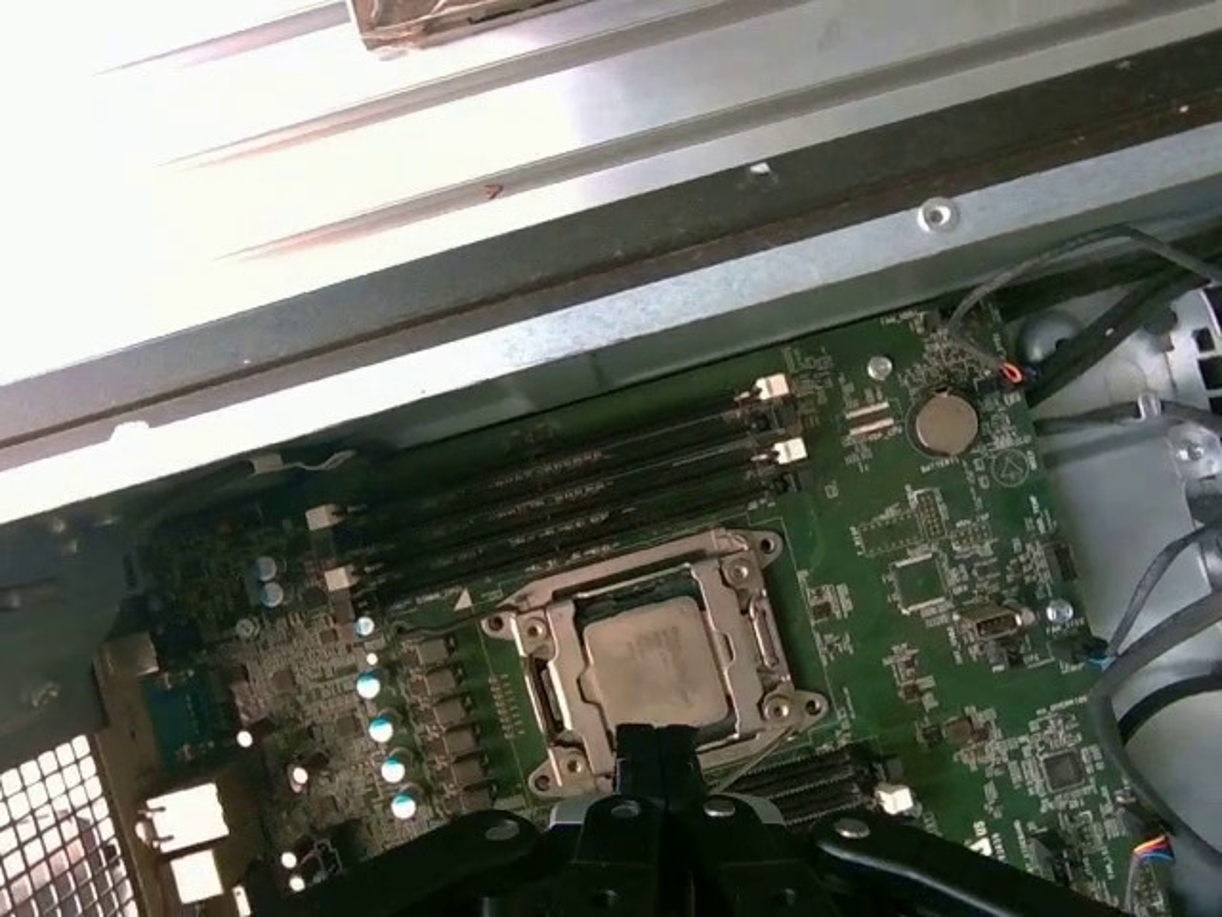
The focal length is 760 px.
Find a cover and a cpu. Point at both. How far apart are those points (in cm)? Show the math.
Cover: at (550, 671), depth ≈ 24.6 cm
Cpu: at (655, 663), depth ≈ 24.4 cm
Difference in the image plane ≈ 3.4 cm
Depth difference = 24.6 - 24.4 = 0.2 cm
Distance = sqrt(difference in the image plane^2 + depth difference^2) = sqrt(3.4^2 + 0.2^2) = 3.4 cm
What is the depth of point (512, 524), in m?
0.252
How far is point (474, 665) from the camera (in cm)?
25.3
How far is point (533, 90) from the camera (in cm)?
27.7
